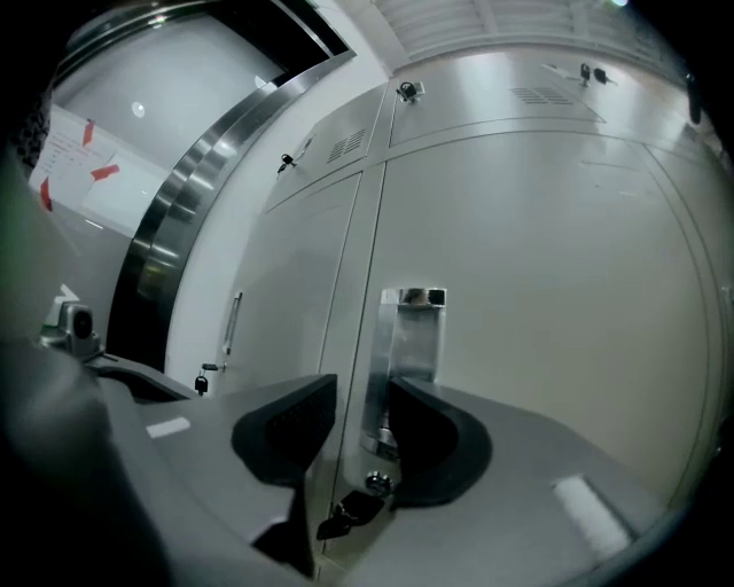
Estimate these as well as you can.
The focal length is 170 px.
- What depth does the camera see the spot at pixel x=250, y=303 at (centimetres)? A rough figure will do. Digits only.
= 22
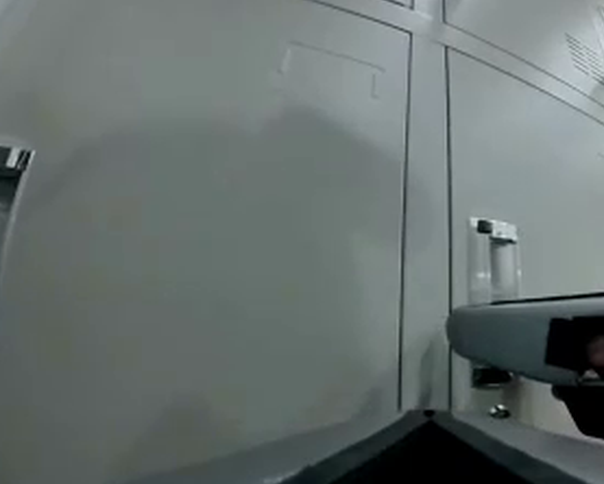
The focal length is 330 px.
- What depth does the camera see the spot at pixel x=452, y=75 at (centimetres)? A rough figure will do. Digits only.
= 21
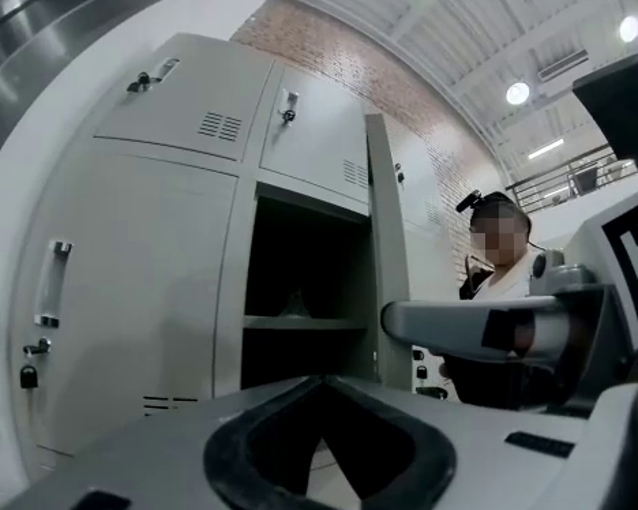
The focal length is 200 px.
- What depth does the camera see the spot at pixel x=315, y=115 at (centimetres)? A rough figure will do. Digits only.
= 45
